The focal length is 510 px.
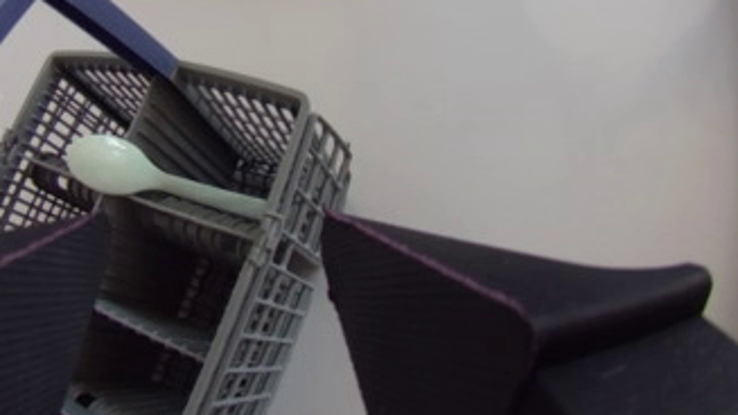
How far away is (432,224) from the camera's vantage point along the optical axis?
0.29 metres

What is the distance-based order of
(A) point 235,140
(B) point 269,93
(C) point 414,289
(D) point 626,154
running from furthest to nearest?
1. (D) point 626,154
2. (A) point 235,140
3. (B) point 269,93
4. (C) point 414,289

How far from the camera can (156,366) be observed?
0.902 feet

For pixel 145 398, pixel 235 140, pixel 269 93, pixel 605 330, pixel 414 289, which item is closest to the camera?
pixel 605 330

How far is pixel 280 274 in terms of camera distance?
8.09 inches

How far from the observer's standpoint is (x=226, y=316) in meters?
0.17

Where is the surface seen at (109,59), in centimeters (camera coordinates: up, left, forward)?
(6.8, 12.0, 20.9)

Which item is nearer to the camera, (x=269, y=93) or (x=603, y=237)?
(x=269, y=93)

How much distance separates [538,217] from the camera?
0.945 feet

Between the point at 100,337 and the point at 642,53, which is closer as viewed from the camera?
the point at 100,337

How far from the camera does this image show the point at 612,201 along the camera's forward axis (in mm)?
284

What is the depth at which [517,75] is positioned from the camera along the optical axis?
312mm

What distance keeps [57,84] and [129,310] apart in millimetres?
124

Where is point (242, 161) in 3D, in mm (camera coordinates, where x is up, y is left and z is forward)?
(27, 75, 296)

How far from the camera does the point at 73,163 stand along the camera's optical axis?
177mm

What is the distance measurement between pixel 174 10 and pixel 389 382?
14.50 inches

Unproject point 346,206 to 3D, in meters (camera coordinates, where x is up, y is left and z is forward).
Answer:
(0.001, 0.013, 0.304)

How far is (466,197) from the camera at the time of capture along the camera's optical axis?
29.7cm

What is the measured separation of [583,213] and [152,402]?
25.1 centimetres

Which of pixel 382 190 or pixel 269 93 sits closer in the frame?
pixel 269 93

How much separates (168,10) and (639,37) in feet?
1.19

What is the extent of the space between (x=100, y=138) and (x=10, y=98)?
0.28 m
